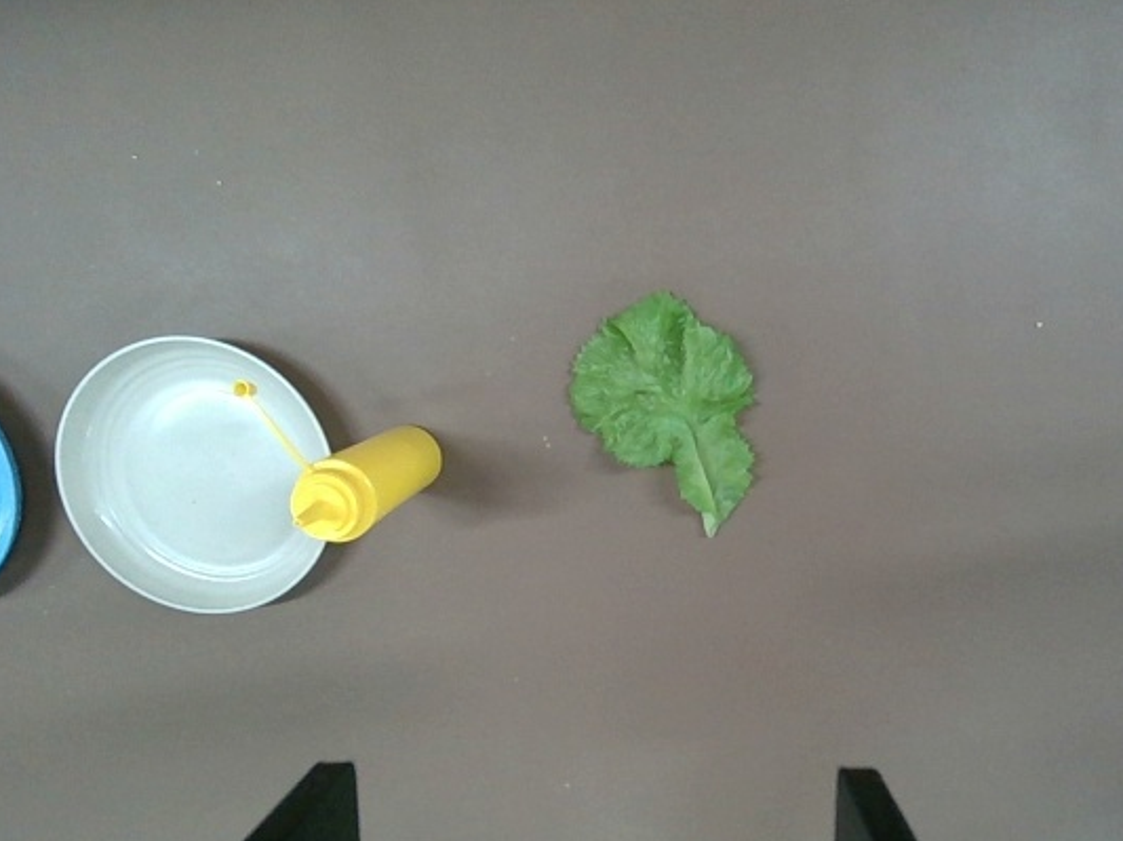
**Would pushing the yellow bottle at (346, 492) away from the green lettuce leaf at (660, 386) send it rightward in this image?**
No.

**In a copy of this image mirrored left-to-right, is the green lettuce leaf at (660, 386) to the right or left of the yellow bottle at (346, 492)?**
Left.

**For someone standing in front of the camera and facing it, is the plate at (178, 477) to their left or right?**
Right.

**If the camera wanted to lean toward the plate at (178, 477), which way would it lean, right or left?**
Left.

